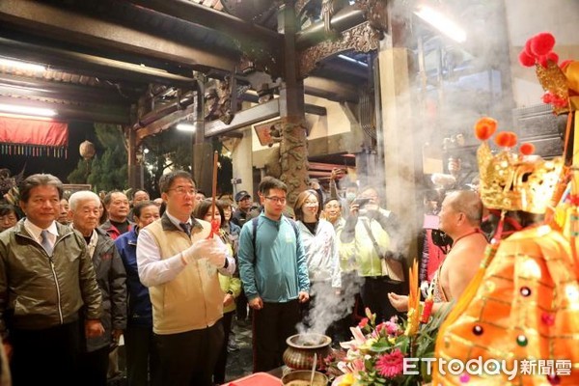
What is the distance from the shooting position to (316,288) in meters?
4.73

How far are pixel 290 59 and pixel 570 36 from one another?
3.51 m

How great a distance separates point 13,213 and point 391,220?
5.14 m

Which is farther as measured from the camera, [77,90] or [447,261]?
[77,90]

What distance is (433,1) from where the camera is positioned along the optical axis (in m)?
4.75

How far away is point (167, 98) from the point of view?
8.85 meters

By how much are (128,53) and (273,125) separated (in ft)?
8.02

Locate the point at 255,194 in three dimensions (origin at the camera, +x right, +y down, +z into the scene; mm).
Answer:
(-1161, 49, 12180)

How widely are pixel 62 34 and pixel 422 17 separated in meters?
4.71

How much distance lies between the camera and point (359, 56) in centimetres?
760

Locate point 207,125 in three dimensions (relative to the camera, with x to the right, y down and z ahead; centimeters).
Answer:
(-177, -146, 781)

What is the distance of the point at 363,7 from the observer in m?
4.26

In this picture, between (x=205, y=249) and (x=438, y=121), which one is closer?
(x=205, y=249)

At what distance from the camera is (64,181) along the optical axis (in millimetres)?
15562

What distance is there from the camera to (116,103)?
9750mm

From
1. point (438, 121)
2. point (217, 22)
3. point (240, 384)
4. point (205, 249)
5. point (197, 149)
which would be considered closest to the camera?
point (240, 384)

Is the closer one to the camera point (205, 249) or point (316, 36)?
point (205, 249)

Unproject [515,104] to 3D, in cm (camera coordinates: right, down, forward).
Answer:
(278, -109, 442)

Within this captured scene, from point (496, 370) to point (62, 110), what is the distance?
10618mm

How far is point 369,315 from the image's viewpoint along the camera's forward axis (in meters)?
1.80

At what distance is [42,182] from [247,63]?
13.7ft

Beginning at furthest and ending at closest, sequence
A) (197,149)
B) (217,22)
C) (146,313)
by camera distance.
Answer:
(197,149) → (217,22) → (146,313)

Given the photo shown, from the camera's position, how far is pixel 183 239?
2.99m
